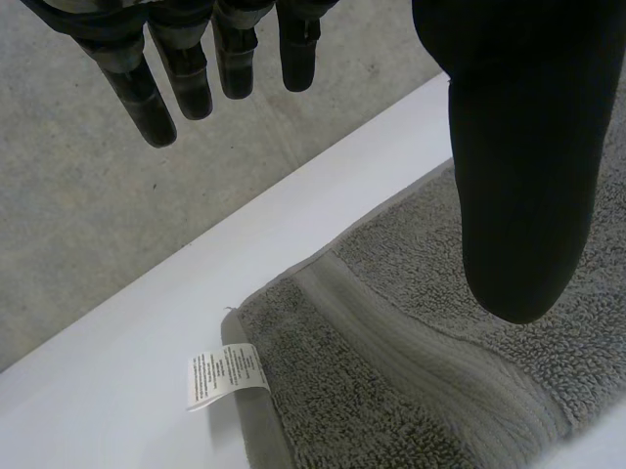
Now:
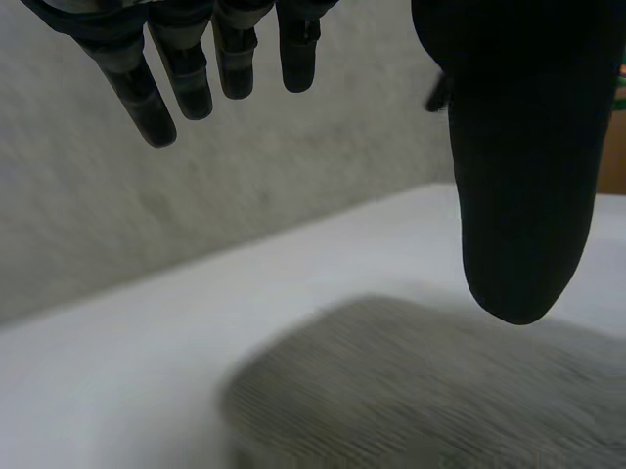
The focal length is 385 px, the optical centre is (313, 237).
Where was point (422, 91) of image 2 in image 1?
out of view
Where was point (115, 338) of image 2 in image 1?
[294, 214]
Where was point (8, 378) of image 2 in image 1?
[227, 259]
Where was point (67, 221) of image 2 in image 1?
[215, 134]
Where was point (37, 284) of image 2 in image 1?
[210, 195]
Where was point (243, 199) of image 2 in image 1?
[353, 76]
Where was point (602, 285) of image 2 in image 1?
out of view
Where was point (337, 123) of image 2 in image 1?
out of view
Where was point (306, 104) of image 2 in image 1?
out of view
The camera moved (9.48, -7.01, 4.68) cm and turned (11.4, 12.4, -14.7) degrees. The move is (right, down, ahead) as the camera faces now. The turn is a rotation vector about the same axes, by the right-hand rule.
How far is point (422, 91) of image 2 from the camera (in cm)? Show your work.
Same point in image 1: out of view, so can't triangulate
Depth by eye ≈ 86.8 cm
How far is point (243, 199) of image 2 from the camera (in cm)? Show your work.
Same point in image 1: (353, 76)
Lens distortion: small
Corrected for the turn = (353, 76) rotated by (-11.4, -12.4, 14.7) degrees = (298, 164)
Disparity in x = 298 - 243 = 55 px
Pixels from centre = 298 - 313 = -15 px
Depth = (focal length × move right - pixels from centre × move ahead) / disparity = (385 × 9.48 - (-15) × 4.68) / 55 = (3649.8 - (-70.2)) / 55 = 3720 / 55 = 67.6 cm
